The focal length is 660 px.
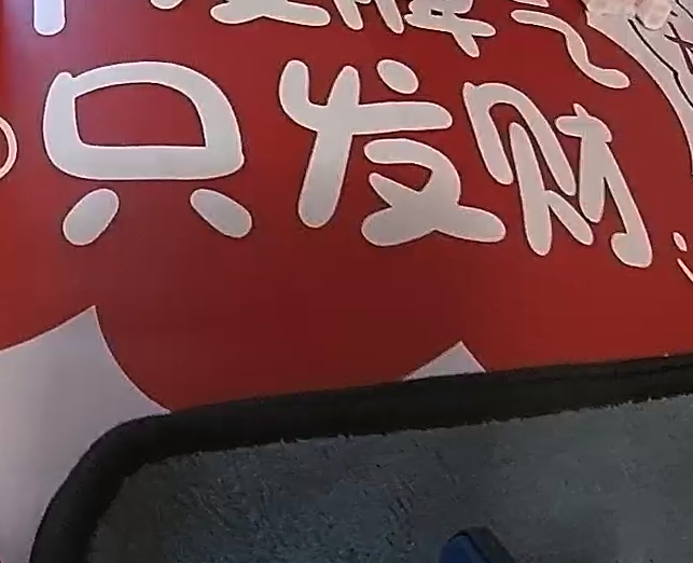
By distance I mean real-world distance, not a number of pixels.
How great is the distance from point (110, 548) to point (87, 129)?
0.121 m

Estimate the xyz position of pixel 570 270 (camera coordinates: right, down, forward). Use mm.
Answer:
(74, -5, 209)

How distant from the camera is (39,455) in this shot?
0.431 feet

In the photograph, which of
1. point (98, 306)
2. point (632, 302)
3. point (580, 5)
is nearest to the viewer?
point (98, 306)

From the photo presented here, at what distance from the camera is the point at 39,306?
0.149 meters

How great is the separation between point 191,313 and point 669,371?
0.146 metres

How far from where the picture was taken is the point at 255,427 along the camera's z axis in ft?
0.466

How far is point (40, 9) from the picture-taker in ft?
0.668

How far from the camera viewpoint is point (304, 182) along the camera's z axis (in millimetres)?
193

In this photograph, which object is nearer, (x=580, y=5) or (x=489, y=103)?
(x=489, y=103)

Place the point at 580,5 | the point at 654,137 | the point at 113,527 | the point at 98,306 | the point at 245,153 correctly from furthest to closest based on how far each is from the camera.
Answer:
1. the point at 580,5
2. the point at 654,137
3. the point at 245,153
4. the point at 98,306
5. the point at 113,527

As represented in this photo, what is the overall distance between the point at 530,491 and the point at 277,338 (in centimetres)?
7.5

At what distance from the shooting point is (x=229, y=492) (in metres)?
0.133

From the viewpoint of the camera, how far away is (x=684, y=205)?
0.253 meters

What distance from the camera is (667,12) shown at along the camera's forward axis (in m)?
0.321

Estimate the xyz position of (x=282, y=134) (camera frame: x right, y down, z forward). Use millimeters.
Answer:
(-18, -45, 200)

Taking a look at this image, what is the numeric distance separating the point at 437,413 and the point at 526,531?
0.037 m

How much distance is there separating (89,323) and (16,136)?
0.066 m

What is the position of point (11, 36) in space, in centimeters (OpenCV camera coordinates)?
(-10.7, -8.7, 19.3)

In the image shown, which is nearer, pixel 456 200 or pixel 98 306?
pixel 98 306

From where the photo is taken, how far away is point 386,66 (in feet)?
0.764

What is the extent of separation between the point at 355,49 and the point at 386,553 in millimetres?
172

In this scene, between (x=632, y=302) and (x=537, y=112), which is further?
(x=537, y=112)
